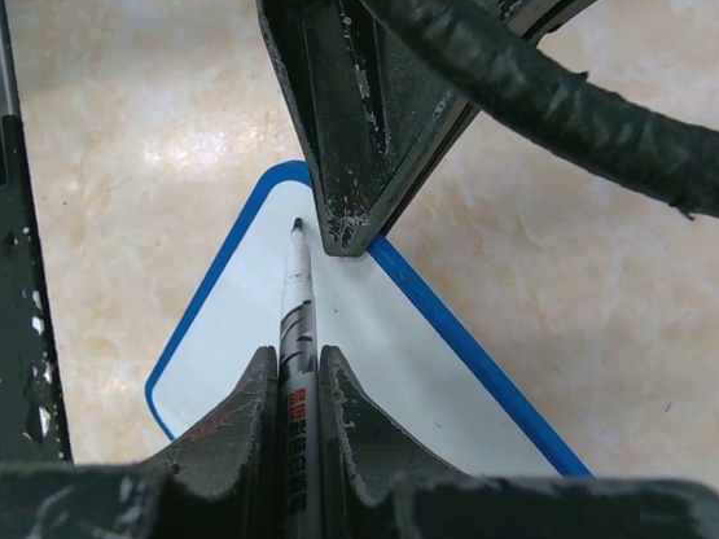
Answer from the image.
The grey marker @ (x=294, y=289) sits 157 mm from the camera.
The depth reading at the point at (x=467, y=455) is 186 mm.
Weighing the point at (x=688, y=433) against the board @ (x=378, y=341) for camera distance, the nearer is the board @ (x=378, y=341).
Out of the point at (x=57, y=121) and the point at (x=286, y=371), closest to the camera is the point at (x=286, y=371).
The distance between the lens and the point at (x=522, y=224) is 358 mm.
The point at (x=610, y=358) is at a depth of 346 mm.
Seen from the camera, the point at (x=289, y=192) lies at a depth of 190 mm.
